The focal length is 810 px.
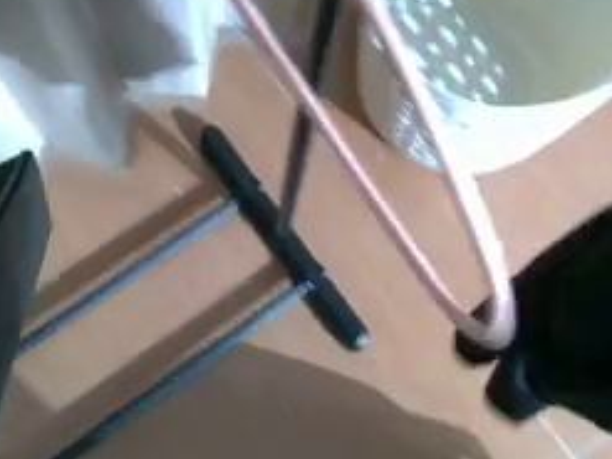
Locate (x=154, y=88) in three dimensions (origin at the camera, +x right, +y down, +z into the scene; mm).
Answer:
(-228, -213, 1206)

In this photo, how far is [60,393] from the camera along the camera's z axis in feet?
3.691

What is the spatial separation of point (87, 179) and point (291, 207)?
14.33 inches

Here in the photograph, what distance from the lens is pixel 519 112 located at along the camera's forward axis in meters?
0.983

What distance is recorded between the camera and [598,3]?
1173mm

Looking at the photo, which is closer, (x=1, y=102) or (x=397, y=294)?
(x=1, y=102)

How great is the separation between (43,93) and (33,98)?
0.064 ft

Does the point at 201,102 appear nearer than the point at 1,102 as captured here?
No

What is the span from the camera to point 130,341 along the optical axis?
115.4cm

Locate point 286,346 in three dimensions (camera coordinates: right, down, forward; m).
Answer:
(-0.030, 0.168, 1.179)

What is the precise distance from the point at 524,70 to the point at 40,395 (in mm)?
907

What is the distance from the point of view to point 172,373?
3.746ft

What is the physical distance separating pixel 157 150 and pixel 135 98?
8.6cm

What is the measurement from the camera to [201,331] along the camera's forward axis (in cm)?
116.9

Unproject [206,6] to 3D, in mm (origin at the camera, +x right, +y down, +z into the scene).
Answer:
(-134, -300, 1074)

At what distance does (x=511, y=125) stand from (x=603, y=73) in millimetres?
220

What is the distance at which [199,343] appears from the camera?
1164 millimetres

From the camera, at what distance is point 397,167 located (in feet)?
4.167

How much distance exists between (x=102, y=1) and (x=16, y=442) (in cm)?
60.3

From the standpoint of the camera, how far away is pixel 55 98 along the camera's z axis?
0.981m
